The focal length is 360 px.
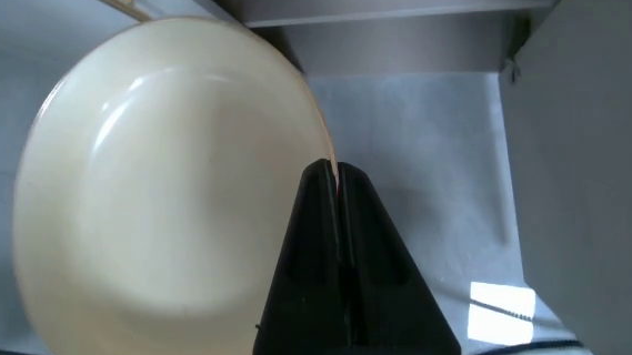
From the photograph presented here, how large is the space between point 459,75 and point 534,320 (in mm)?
561

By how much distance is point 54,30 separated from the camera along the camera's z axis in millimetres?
487

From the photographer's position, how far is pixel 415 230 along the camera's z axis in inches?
33.63

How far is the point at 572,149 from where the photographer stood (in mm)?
428

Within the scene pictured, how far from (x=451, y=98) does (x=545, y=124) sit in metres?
0.359

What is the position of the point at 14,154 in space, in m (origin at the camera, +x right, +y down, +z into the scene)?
(-0.543, -0.041, 0.638)

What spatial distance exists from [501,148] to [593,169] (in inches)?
17.31

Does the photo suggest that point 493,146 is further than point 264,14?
Yes

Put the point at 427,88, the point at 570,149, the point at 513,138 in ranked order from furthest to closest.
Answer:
the point at 427,88, the point at 513,138, the point at 570,149

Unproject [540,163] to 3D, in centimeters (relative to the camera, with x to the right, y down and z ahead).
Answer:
(32.2, -2.0, 52.8)

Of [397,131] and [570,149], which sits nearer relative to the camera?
[570,149]

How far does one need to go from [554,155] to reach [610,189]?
0.415 feet

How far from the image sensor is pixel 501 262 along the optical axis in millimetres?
805

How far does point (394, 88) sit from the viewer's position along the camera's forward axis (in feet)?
2.845

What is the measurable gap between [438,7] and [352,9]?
0.103m

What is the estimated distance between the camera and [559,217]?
0.486m

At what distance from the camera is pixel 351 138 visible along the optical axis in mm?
893

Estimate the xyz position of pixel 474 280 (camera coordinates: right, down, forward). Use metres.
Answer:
(0.357, 0.232, 0.821)

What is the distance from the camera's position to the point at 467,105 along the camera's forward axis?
0.827 metres

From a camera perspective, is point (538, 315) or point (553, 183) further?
point (538, 315)

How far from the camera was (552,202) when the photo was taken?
1.655ft

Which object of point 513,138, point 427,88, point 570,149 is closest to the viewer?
point 570,149

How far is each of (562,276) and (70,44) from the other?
2.578 ft
